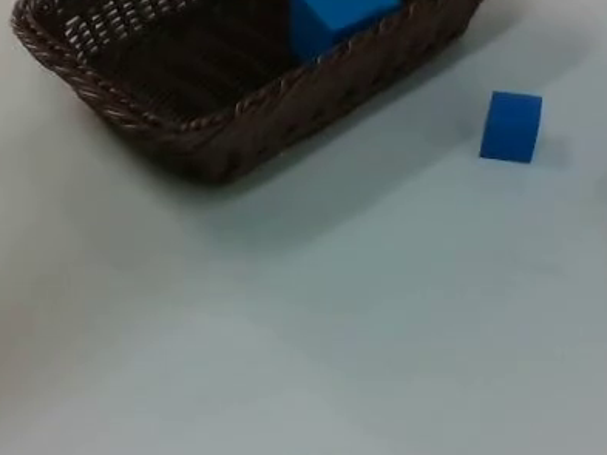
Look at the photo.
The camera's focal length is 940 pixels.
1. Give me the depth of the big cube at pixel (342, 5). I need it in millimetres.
574 millimetres
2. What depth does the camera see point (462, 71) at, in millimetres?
633 millimetres
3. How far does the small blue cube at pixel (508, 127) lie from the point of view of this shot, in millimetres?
558 millimetres
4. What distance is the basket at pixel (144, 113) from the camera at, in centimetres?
50.0 centimetres
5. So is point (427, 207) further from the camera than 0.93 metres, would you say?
no
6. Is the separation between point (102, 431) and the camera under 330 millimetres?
no
